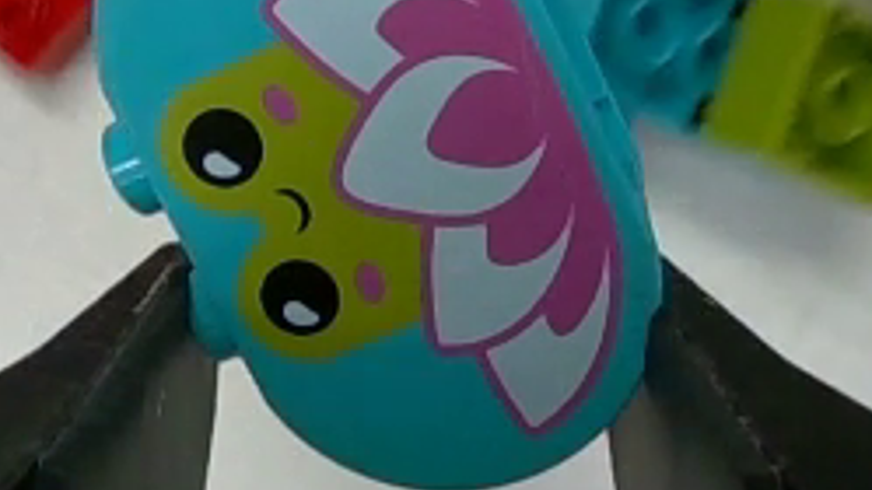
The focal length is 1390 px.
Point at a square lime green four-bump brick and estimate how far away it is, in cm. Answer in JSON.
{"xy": [821, 92], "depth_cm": 23.7}
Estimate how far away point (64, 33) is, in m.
0.271
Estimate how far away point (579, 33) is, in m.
0.118
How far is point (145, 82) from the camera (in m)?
0.118
